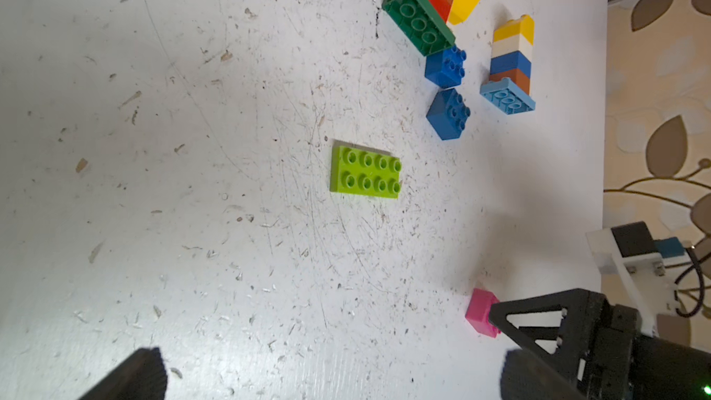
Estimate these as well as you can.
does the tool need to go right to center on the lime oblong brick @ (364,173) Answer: Yep
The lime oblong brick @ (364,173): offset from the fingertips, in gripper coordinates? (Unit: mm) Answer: Right 23 mm; down 32 mm; forward 171 mm
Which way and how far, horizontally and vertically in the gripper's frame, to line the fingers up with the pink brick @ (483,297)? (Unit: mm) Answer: Right 151 mm; down 178 mm
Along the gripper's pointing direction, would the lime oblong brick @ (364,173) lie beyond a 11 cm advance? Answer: Yep
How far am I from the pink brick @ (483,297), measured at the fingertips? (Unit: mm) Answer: Approximately 307 mm
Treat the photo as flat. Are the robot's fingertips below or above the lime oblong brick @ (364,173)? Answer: Below
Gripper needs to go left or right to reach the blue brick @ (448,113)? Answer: Right
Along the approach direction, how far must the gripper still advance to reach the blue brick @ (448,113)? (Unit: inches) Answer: Approximately 9.3 in
